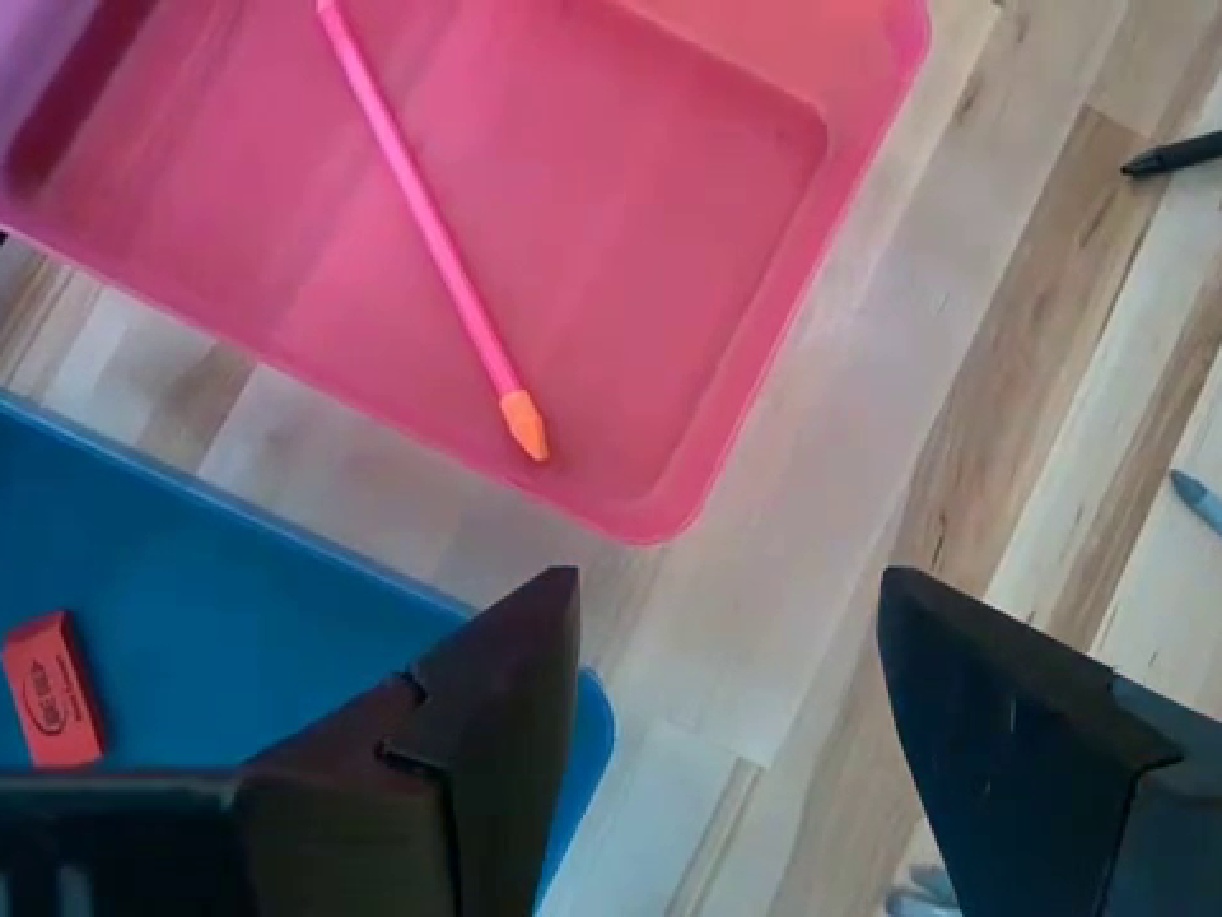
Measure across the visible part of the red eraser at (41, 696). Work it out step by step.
Actual size ≈ 2.4 cm
Opposite edges: (13, 705), (89, 682)
Size in the image = √((89 - 13)² + (705 - 682)²) = 79 px
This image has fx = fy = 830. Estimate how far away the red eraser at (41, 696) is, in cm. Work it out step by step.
Depth = focal length × actual size / size in the image = 830 × 2.4 / 79 = 25.2 cm
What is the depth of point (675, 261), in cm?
29.8
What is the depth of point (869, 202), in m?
0.306
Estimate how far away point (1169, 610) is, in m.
0.302
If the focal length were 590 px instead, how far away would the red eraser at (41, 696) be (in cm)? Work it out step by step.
Depth = focal length × actual size / size in the image = 590 × 2.4 / 79 = 17.9 cm
